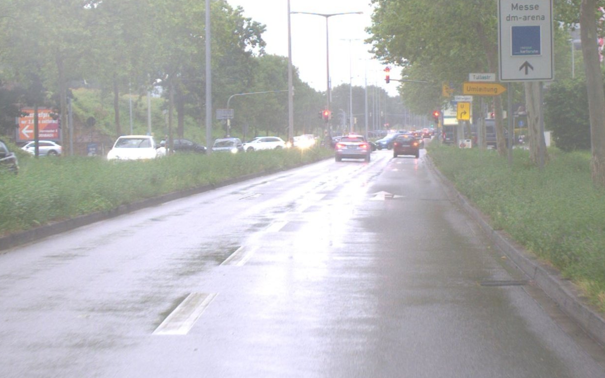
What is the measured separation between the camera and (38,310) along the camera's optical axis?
44.2 ft

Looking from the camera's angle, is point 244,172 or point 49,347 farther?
point 244,172

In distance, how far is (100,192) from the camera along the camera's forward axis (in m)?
27.0

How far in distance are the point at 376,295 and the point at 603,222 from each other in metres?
2.53

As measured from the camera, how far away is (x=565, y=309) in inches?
543

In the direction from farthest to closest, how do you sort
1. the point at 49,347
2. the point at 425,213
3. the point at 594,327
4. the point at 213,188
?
the point at 213,188 → the point at 425,213 → the point at 594,327 → the point at 49,347

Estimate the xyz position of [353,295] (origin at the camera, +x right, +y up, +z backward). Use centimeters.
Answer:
(44, -92, -1466)

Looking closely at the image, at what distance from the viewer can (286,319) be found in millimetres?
12876

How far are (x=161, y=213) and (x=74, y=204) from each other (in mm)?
2965

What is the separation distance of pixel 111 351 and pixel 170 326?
5.11 feet

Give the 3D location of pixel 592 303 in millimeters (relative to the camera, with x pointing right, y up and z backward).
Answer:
(2223, -873, -13005)

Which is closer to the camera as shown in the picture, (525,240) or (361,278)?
(361,278)

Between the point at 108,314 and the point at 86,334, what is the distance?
1.38m

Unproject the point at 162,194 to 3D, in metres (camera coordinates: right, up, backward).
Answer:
(-2.70, -0.10, -32.69)

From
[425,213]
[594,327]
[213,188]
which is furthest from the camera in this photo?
[213,188]

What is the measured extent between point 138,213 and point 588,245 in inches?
539

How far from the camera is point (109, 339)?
1177 cm

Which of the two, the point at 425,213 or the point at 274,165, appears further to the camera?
the point at 274,165

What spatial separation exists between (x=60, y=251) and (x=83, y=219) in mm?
5642

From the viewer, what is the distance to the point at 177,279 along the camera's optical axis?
16.3 meters

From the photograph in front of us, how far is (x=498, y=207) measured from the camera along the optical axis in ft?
85.4

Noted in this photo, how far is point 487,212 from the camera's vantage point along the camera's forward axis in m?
27.5

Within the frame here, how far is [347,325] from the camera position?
12.5 metres
